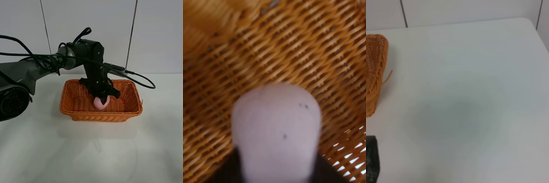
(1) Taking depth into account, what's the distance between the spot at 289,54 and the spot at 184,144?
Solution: 6.6 centimetres
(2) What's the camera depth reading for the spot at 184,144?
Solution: 9.0 centimetres
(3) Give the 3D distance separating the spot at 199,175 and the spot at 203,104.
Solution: 3.9 centimetres
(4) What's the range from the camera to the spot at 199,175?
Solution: 9.8 centimetres
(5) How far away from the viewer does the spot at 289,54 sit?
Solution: 9.1 centimetres
